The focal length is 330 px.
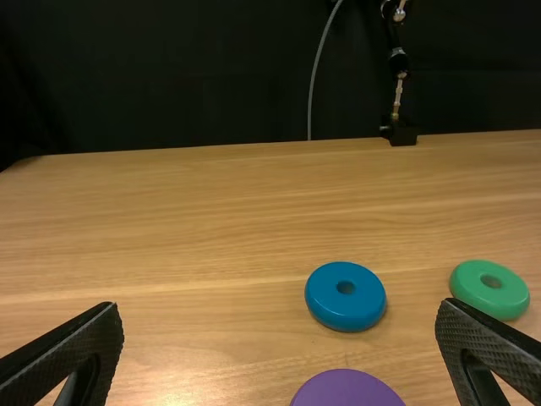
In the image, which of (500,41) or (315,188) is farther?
(500,41)

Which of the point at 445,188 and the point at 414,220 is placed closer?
the point at 414,220

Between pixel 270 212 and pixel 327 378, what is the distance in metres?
0.226

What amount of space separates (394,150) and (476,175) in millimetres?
134

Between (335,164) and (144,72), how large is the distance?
38.7 cm

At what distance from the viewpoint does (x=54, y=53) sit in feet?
1.893

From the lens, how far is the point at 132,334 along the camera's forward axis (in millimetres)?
260

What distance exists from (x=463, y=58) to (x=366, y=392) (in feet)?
2.256

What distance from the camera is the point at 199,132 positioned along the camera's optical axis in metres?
0.666

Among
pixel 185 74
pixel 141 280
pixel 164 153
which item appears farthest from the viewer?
pixel 185 74

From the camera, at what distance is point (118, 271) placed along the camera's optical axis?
0.323m

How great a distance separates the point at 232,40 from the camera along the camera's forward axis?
23.31 inches

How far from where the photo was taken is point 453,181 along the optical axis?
46.6 cm

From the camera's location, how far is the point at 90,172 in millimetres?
516

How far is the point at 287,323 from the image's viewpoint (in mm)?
266

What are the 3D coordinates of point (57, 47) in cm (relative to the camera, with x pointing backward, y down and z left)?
(-57.3, -26.9, 37.9)

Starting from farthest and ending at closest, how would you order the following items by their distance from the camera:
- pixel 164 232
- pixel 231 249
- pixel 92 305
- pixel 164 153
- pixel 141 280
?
pixel 164 153, pixel 164 232, pixel 231 249, pixel 141 280, pixel 92 305

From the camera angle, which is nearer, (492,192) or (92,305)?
(92,305)

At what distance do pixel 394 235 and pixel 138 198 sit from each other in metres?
0.327

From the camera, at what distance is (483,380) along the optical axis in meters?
0.065

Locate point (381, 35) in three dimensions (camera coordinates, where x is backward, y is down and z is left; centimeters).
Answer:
(-60.7, -30.6, -20.0)

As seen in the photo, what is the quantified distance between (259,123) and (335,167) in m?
0.229

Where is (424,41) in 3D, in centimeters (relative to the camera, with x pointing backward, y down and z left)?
(-63.6, -31.1, -29.4)
